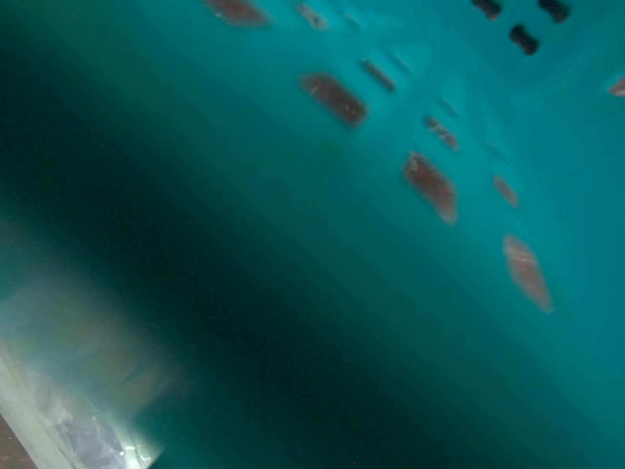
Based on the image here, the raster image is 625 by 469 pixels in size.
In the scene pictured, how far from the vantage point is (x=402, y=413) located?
0.356ft

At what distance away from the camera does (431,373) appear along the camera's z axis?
0.336ft

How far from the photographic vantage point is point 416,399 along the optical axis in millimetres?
82

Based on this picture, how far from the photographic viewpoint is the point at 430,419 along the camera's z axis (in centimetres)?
7.1

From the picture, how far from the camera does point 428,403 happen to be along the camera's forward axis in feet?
0.244

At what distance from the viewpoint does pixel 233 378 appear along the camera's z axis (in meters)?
0.084

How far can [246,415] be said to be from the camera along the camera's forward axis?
10.0 cm

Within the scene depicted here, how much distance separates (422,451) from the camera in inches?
3.22

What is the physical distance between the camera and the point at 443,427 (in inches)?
2.61
